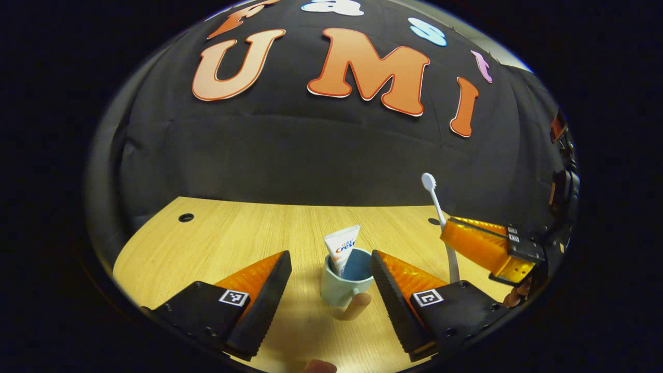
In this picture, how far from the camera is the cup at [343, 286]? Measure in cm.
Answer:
19.7 cm
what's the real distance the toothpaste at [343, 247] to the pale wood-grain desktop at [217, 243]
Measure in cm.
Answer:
34.5 cm
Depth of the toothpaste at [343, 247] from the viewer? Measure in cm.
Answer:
19.0 cm
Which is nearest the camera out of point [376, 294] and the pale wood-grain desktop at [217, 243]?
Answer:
Point [376, 294]
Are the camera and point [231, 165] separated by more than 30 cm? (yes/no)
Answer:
Yes
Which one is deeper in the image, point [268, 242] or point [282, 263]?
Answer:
Point [268, 242]
